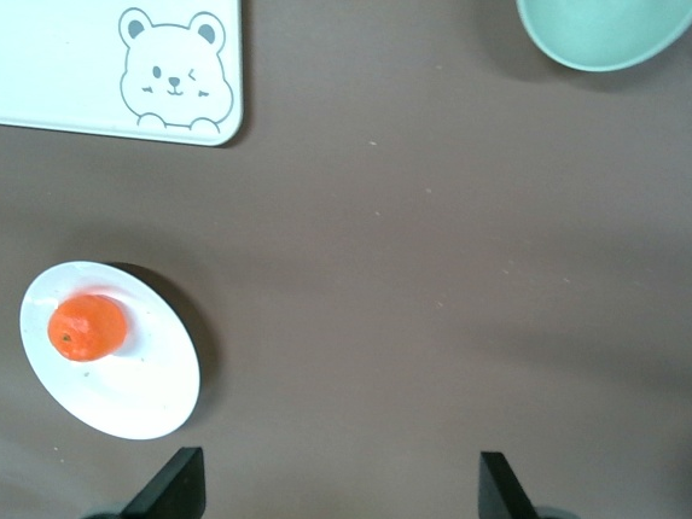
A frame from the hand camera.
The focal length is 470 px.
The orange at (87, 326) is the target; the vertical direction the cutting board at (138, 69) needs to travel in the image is down.
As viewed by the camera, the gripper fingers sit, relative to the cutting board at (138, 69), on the right.
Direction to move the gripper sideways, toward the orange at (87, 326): left.
